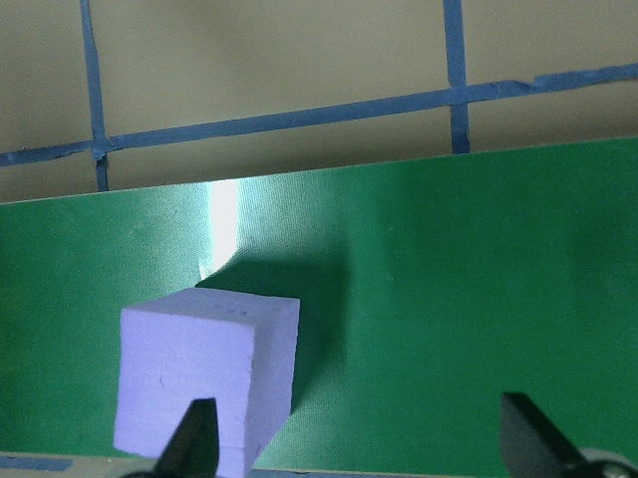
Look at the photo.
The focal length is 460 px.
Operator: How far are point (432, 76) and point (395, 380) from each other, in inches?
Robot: 6.9 inches
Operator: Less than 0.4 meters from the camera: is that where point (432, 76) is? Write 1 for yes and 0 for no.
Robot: 1
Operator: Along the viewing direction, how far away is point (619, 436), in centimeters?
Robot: 19.9 centimeters
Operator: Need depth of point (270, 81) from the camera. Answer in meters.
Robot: 0.294 meters
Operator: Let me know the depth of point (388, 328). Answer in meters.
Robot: 0.221 meters
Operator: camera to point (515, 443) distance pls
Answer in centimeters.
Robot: 13.4 centimeters
